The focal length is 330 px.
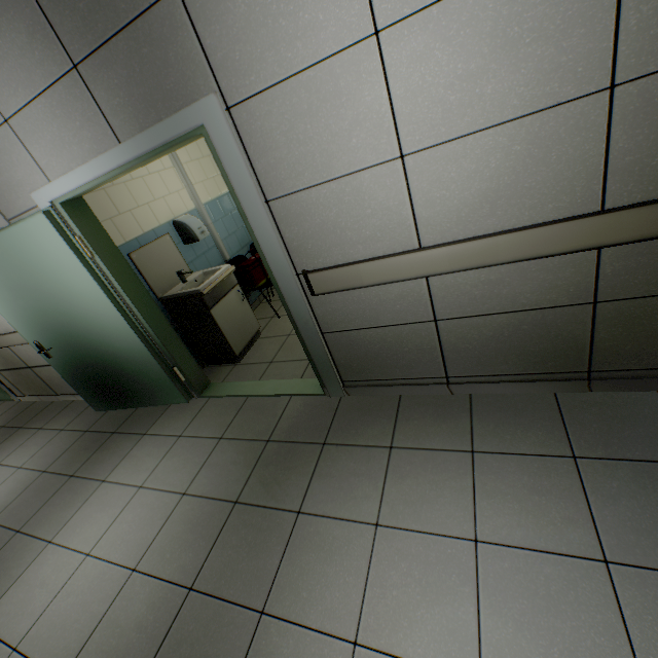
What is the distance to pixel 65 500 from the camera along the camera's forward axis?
285 cm

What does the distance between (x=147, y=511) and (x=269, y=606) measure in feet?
4.28

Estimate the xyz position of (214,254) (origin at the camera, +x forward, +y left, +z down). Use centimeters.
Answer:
(438, 153, -99)

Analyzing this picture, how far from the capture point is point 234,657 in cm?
153

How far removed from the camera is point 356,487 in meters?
2.04

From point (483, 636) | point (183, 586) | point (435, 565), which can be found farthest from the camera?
point (183, 586)

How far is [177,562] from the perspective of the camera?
2021mm

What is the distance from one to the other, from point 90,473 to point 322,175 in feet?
10.9

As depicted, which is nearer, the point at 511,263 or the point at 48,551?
the point at 511,263

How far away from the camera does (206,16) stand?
5.00 ft

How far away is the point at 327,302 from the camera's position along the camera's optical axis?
2.27 meters

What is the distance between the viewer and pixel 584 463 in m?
1.72

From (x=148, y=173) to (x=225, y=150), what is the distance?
238 centimetres

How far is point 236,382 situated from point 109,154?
7.17ft

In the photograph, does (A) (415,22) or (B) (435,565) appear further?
(B) (435,565)

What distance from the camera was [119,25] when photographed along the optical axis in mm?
1653

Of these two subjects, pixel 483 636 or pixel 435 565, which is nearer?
pixel 483 636

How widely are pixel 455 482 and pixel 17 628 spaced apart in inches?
110

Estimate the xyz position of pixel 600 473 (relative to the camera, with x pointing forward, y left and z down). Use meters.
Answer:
(1.65, -1.37, 0.73)

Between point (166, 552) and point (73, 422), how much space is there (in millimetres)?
2801

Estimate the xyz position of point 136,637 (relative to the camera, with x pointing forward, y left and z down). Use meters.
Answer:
(1.75, 1.02, 1.64)

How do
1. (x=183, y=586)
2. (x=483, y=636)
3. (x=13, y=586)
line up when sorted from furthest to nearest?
(x=13, y=586), (x=183, y=586), (x=483, y=636)

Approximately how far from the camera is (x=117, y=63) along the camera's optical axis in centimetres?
176
